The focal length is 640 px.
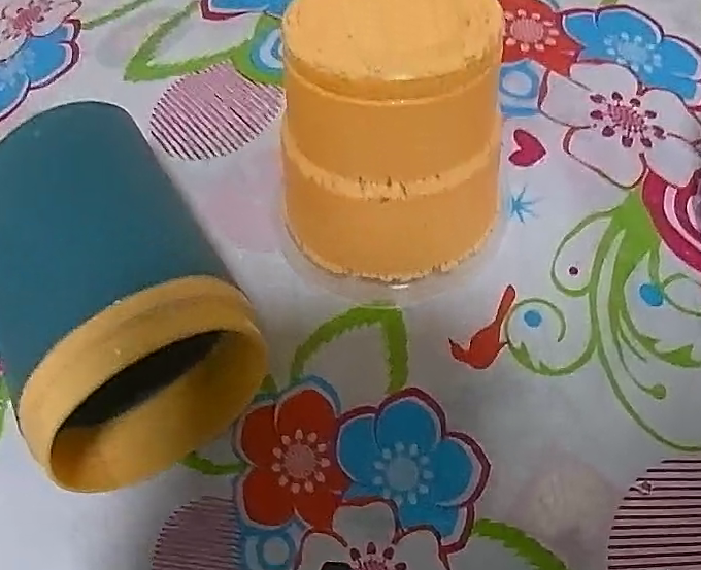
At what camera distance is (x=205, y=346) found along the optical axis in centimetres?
18.2

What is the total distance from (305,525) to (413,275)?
0.255 ft

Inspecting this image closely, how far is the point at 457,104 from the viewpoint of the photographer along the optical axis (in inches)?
5.62

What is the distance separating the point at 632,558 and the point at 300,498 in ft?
0.305

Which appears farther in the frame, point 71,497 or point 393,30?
point 71,497

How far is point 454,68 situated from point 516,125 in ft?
0.349

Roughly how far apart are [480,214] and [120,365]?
0.357ft

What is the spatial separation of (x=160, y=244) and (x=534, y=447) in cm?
11.3

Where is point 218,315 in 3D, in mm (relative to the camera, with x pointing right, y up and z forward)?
(-30, -6, 143)

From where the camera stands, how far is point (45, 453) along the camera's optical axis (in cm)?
13.0

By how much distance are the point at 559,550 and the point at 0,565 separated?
0.167 meters

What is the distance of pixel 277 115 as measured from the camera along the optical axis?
0.242m

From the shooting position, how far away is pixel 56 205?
155mm

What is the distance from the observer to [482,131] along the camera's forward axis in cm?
15.7

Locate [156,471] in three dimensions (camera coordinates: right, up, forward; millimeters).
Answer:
(-57, -50, 169)

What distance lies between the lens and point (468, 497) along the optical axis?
161mm

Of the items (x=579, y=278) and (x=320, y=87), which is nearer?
(x=320, y=87)

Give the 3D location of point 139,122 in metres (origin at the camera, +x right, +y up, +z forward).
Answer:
(-0.089, 0.069, 0.249)

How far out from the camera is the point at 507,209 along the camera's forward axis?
211 mm

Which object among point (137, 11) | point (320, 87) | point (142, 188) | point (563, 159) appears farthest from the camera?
point (137, 11)

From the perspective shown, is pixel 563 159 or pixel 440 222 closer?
pixel 440 222

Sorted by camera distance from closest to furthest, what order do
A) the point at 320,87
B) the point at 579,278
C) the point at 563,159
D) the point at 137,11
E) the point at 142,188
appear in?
the point at 320,87 → the point at 142,188 → the point at 579,278 → the point at 563,159 → the point at 137,11

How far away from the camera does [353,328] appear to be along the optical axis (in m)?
0.190
